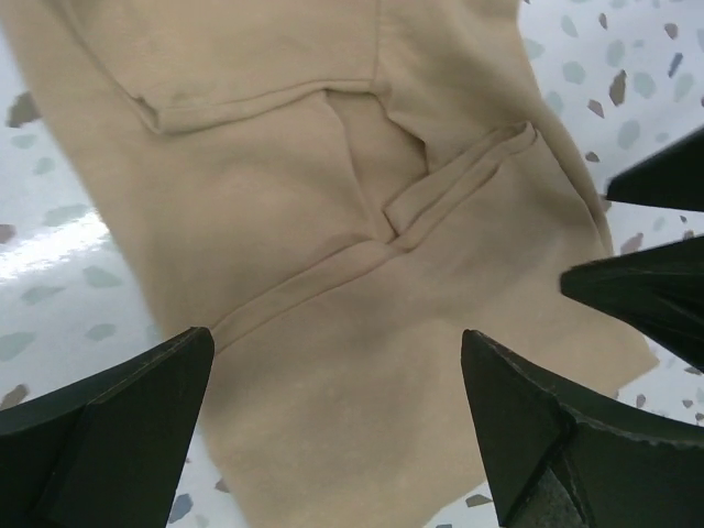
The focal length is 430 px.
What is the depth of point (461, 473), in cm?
22.5
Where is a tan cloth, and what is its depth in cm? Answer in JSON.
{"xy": [341, 184], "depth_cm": 20.8}
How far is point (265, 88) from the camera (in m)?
0.194
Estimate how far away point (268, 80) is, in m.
0.194
